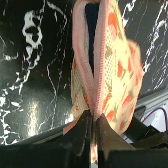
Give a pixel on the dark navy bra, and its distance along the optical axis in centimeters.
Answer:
[90,28], 15.1 centimeters

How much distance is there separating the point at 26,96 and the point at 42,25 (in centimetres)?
10.2

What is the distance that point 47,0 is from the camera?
8.58 inches

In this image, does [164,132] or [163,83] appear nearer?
[164,132]

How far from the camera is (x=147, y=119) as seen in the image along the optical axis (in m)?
0.70

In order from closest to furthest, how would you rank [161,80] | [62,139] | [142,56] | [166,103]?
[62,139]
[142,56]
[161,80]
[166,103]

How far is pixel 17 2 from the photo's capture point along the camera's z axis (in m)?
0.20

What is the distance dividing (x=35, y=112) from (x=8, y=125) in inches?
1.68

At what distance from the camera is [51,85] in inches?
11.32

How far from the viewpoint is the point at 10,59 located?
0.736ft

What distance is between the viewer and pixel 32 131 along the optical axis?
0.31 m

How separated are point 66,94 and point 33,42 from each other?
11.7 centimetres

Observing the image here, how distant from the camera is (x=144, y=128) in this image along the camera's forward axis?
490 mm

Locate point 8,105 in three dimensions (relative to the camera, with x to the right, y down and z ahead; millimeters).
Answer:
(-103, 30, 254)

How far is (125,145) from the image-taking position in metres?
0.08

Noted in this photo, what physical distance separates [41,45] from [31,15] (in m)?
0.04

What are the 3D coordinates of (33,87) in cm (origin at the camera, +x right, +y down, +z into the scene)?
(-7.2, 0.5, 26.6)

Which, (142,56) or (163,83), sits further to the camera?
(163,83)
